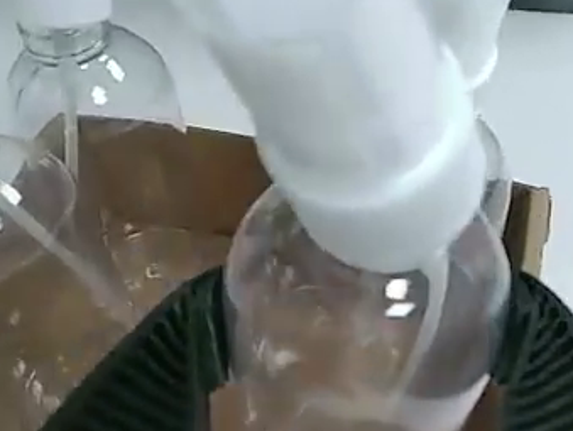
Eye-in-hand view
Q1. distance camera point (521, 222)
A1. 21.0 cm

Q2. Distance of point (570, 85) from the lens?
A2. 33.4 cm

Q3. What's the distance from my viewpoint to point (245, 159)?
A3. 24.3 cm

Q4. Tell me: point (223, 152) or point (41, 124), which is nearer the camera?
A4. point (41, 124)

Q5. Quick one: depth of point (514, 92)?
A5. 33.4 cm

Q6. Is the separation between point (556, 416) and the camera under 18 cm?
A6. yes

Q7. Say how far point (223, 152) is from point (514, 92).
A7. 15.7 cm

